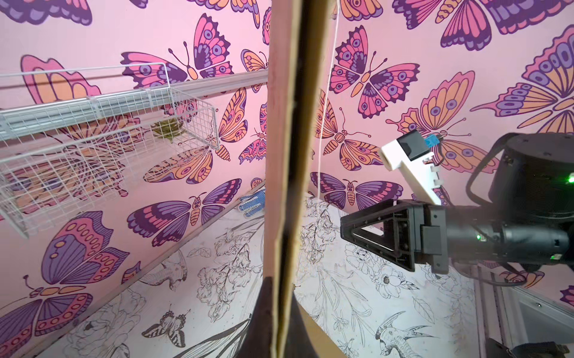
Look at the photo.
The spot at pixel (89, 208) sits 405 millimetres from the camera.
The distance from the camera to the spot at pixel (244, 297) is 490 millimetres.
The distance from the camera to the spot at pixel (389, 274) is 561 millimetres.
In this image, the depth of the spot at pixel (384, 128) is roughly 597 millimetres.
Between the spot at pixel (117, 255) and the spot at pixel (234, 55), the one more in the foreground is the spot at pixel (117, 255).
